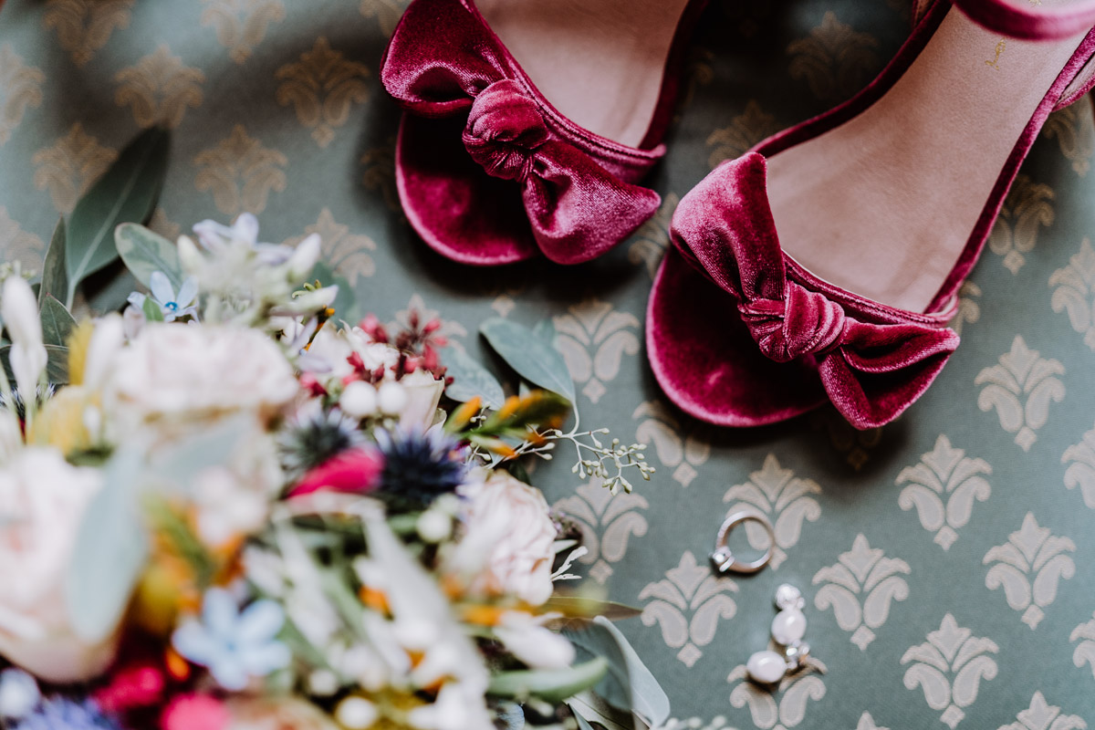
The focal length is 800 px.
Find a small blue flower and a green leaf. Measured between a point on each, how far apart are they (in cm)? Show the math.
Small blue flower: pixel (234, 640), depth ≈ 20.0 cm
Green leaf: pixel (106, 552), depth ≈ 19.5 cm
Difference across the image ≈ 3.7 cm
Depth difference = 20.0 - 19.5 = 0.5 cm
Distance = sqrt(difference across the image^2 + depth difference^2) = sqrt(3.7^2 + 0.5^2) = 3.7 cm
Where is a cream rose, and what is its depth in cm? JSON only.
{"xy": [201, 373], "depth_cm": 21.7}
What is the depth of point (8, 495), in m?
0.204
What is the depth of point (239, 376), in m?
0.220
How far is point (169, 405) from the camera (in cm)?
21.2
